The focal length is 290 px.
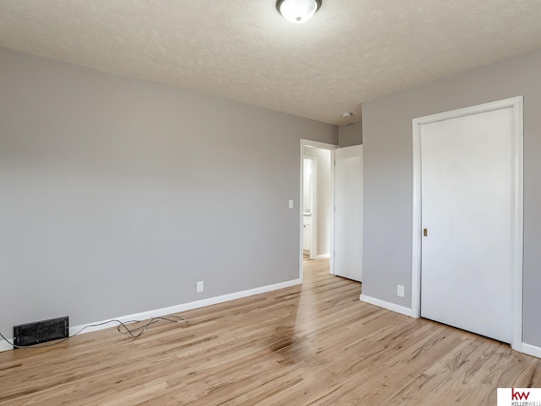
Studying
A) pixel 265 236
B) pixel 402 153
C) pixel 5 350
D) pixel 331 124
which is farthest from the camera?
pixel 331 124

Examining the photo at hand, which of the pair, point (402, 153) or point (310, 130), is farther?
point (310, 130)

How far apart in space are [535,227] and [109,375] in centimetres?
361

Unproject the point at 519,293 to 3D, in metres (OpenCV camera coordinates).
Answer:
(2.16, 0.78, 2.60)

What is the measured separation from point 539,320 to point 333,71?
2831 mm

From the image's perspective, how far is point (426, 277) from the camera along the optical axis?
3.29 m

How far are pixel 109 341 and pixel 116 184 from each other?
150 cm

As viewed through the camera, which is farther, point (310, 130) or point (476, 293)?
point (310, 130)

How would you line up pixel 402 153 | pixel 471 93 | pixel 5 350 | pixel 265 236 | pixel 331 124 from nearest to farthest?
pixel 5 350 < pixel 471 93 < pixel 402 153 < pixel 265 236 < pixel 331 124

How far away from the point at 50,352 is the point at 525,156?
438cm

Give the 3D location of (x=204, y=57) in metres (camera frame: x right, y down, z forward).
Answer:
(-0.60, -1.32, 2.62)

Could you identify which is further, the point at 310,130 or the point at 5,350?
the point at 310,130

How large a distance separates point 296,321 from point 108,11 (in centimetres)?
318

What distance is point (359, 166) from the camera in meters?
4.68

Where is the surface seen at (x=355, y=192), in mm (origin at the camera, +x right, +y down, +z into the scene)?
(1367, -176, 4736)

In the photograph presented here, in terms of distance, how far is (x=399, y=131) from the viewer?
3461 mm

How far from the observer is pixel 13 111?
2.45 meters

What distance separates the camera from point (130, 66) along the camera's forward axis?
9.06 feet

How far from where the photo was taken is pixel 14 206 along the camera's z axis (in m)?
2.44

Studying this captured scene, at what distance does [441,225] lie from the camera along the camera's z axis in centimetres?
315

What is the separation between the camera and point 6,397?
184 centimetres

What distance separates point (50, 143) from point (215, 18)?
188 centimetres

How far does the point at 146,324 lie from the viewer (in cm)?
300
